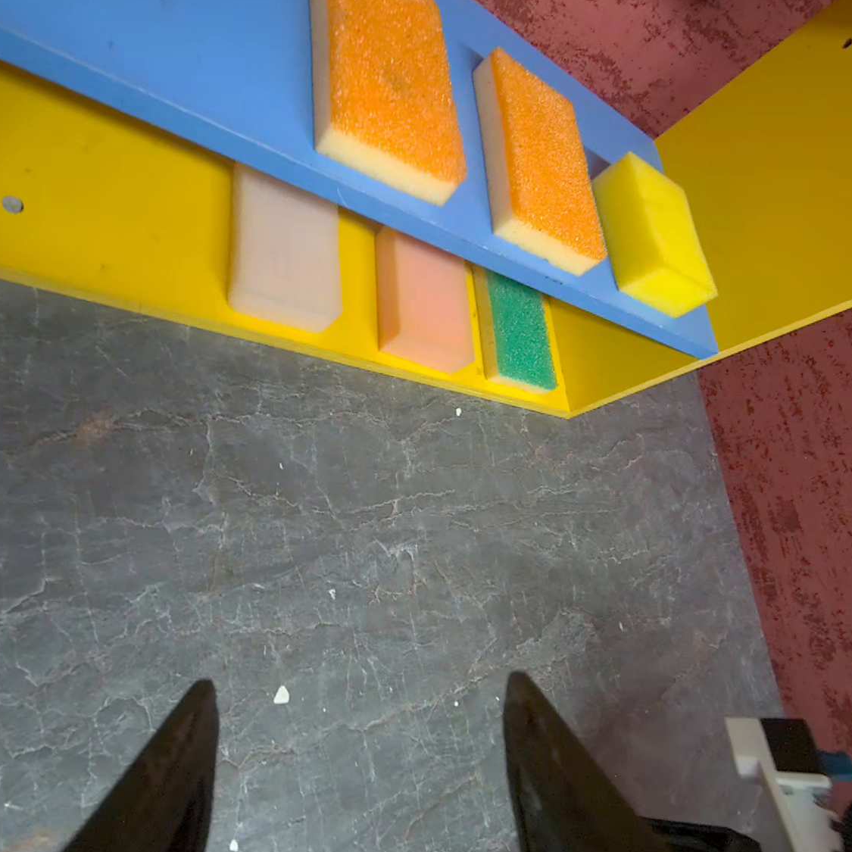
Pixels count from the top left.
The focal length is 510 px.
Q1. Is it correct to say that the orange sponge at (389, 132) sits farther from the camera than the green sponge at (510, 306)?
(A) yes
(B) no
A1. B

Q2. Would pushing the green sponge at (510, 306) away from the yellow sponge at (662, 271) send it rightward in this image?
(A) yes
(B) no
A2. B

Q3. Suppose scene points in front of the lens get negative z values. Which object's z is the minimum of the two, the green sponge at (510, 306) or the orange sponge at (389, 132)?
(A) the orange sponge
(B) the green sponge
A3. B

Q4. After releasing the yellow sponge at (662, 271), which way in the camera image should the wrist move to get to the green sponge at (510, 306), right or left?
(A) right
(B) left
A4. B

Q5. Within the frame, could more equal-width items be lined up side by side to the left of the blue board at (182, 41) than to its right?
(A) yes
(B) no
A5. B

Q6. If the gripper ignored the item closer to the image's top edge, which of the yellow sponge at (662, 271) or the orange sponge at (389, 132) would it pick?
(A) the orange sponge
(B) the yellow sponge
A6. B

